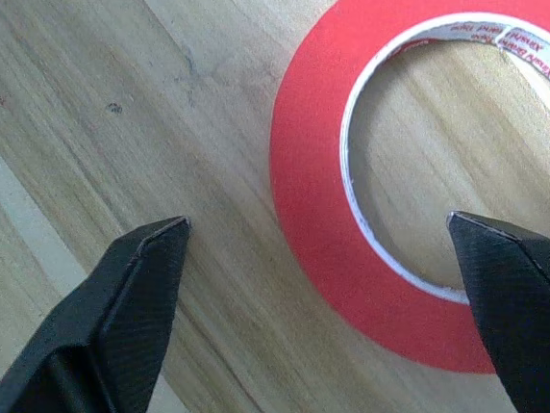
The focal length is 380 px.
**Give the depth of the red tape roll at (441, 169) relative to the camera. Tell me briefly.**
109 millimetres, roughly.

**What depth does the camera see pixel (495, 103) at? Tell me briefly.**
The camera is 109 millimetres from pixel (495, 103).

**How far is the red tape roll at (441, 169) from pixel (43, 112)? Tell me briefly.**
I'd say 115 millimetres.

**Ranking pixel (129, 260) and pixel (474, 170) by distance from the camera, which comes out farther? Tell me briefly.**
Pixel (474, 170) is the more distant one.

**distance from camera to pixel (376, 214)? Tell me briefly.**
I'd estimate 109 millimetres.

**Distance from pixel (376, 214) to pixel (129, 260)? Tell me briefly.**
I get 68 millimetres.

